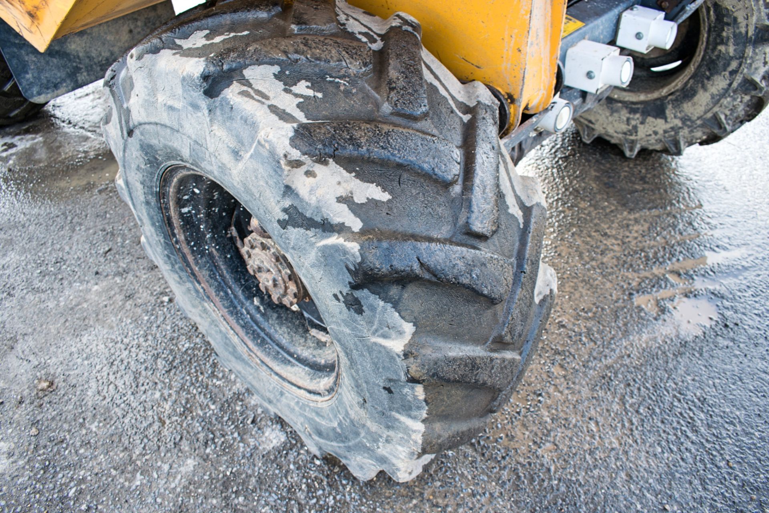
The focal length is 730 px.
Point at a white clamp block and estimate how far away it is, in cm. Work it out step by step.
Pixel: (596, 67)
Opposite edges: (565, 65), (632, 68)
Span in the image = √((632 − 565)² + (68 − 65)²) = 67 px
Real span ≈ 14.6 cm
Distance = focal length × real span ÷ span in the image = 730 × 14.6 ÷ 67 = 159.1 cm
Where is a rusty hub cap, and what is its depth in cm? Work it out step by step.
Pixel: (270, 267)
Opposite edges: (233, 228), (298, 307)
Span in the image = √((298 − 233)² + (307 − 228)²) = 102 px
Real span ≈ 20.9 cm
Distance = focal length × real span ÷ span in the image = 730 × 20.9 ÷ 102 = 149.6 cm
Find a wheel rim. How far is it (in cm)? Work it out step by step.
Pixel: (240, 290)
Opposite edges: (164, 172), (324, 398)
Span in the image = √((324 − 164)² + (398 − 172)²) = 277 px
Real span ≈ 61.3 cm
Distance = focal length × real span ÷ span in the image = 730 × 61.3 ÷ 277 = 161.5 cm
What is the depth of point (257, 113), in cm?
112.8
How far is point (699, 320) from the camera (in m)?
1.893
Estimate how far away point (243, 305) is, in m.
1.656
